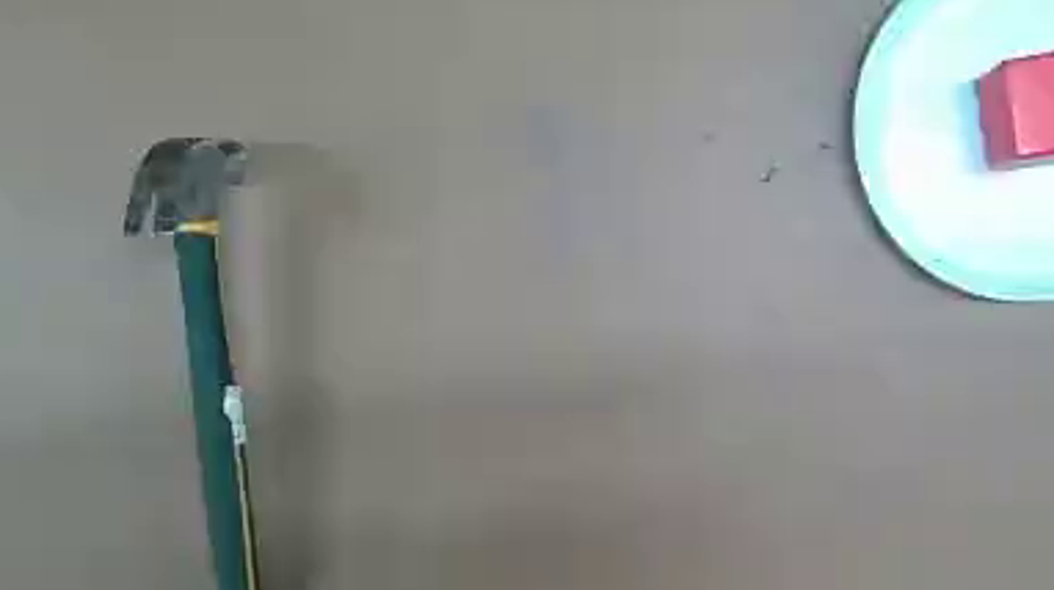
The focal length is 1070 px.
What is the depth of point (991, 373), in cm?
57.9
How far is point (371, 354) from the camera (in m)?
0.579
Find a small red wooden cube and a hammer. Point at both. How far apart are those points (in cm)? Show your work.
Small red wooden cube: at (1041, 106), depth ≈ 52.0 cm
Hammer: at (177, 183), depth ≈ 49.8 cm
Offset in the image plane ≈ 41.4 cm
Depth offset = 52.0 - 49.8 = 2.2 cm
Straight-line distance = √(offset in the image plane² + depth offset²) = √(41.4² + 2.2²) = 41.5 cm
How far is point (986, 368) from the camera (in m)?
0.579
